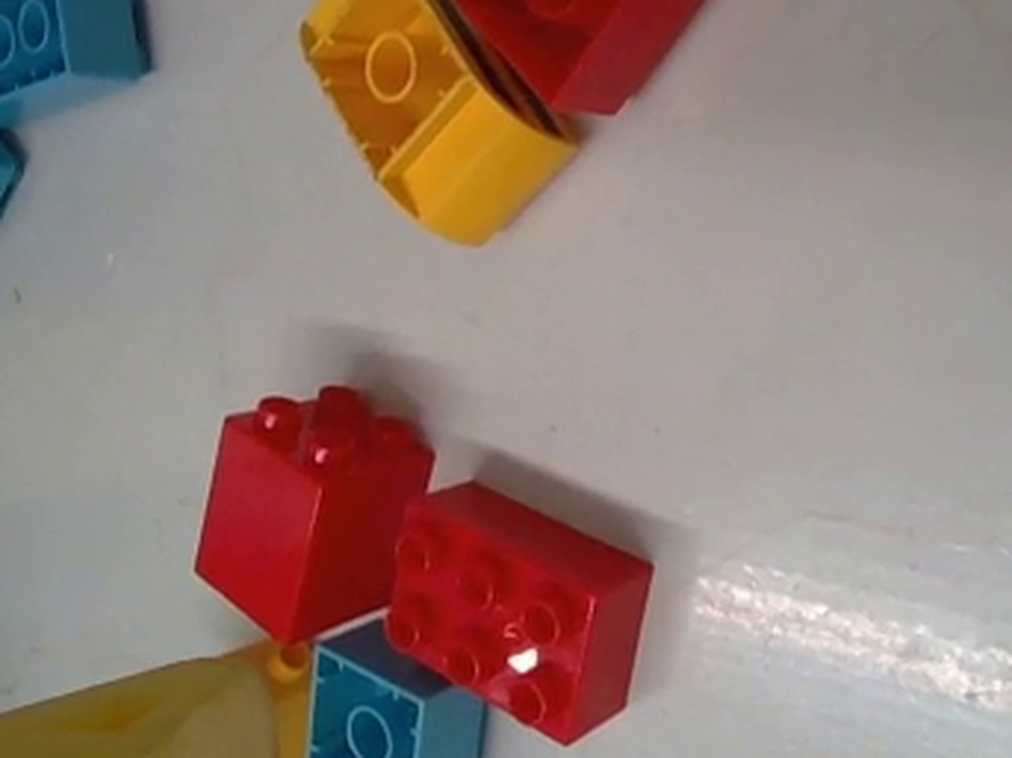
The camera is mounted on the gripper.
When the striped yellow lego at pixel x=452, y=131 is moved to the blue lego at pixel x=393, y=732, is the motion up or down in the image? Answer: Down.
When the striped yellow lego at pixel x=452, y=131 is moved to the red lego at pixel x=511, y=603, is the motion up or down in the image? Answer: Down.
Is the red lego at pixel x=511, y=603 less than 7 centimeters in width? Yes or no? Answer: Yes.
